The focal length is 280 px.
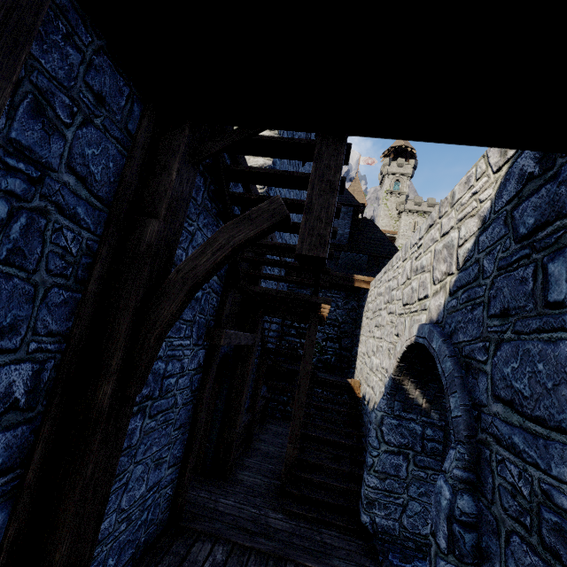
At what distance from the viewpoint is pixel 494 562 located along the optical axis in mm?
2186

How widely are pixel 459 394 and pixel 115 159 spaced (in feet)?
12.6

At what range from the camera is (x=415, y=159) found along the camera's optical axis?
2517 inches

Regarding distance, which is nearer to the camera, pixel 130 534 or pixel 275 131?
pixel 130 534

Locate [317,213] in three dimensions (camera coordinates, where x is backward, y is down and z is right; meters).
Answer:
(-2.25, -0.55, 0.27)

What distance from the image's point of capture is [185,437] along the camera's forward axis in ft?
15.2

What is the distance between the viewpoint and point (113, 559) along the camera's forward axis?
10.5 feet

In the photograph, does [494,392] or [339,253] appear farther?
[339,253]

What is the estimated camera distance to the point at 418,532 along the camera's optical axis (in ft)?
16.8

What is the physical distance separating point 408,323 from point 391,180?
6347 centimetres

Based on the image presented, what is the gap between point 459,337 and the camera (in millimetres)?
3324

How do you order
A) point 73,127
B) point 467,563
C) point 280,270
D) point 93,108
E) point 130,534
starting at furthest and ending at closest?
1. point 280,270
2. point 130,534
3. point 467,563
4. point 93,108
5. point 73,127

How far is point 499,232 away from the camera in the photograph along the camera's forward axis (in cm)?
287

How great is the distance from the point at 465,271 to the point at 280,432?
29.1 ft

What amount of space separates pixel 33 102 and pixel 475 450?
4240 millimetres

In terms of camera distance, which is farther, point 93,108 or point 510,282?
point 510,282

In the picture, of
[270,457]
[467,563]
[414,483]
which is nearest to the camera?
[467,563]

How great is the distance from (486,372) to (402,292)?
3.56 metres

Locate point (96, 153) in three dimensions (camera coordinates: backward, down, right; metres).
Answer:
(-2.03, -0.93, -1.34)

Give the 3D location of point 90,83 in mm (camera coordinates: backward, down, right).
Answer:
(-1899, -1338, -1291)

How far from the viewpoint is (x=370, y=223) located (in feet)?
61.8

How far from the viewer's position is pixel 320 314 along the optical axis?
690 centimetres

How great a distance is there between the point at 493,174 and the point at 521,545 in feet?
11.0
